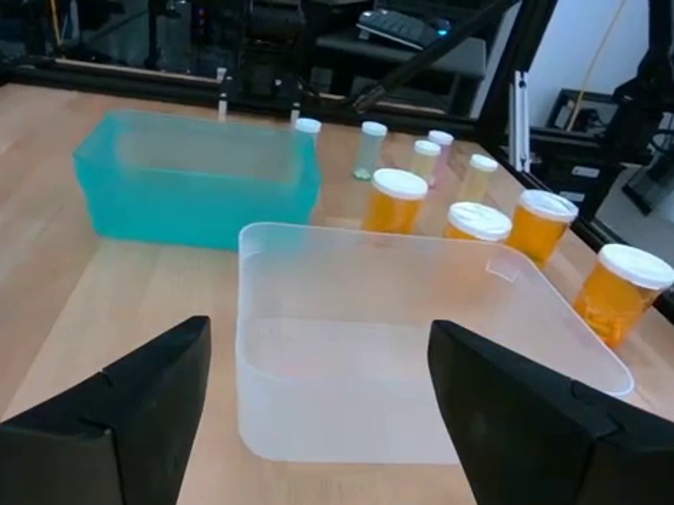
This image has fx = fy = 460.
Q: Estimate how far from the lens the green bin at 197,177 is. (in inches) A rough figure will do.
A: approx. 14 inches
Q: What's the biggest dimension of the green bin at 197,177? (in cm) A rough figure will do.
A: approx. 18 centimeters
